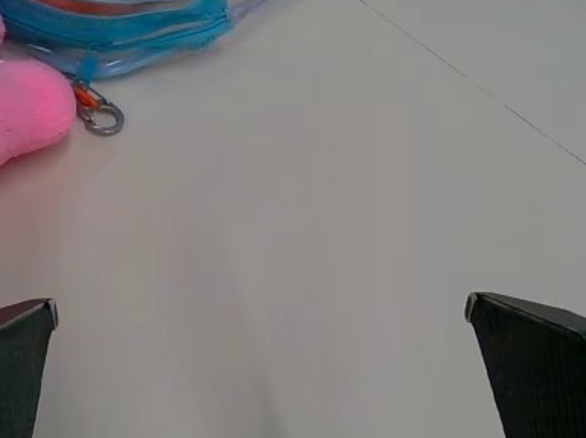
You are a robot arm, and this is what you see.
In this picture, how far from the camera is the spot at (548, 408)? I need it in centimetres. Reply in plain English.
The z-distance from the camera to the spot at (548, 408) is 7.9 cm.
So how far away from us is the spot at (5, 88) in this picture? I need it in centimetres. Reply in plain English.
The depth of the spot at (5, 88) is 17.6 cm.
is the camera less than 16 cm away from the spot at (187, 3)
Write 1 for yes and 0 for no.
0
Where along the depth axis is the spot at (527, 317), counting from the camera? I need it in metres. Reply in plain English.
The spot at (527, 317) is at a depth of 0.087 m.
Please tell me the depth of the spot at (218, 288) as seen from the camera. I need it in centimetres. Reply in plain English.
In camera coordinates, the spot at (218, 288) has a depth of 19.2 cm.
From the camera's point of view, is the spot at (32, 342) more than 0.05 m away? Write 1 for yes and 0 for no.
1
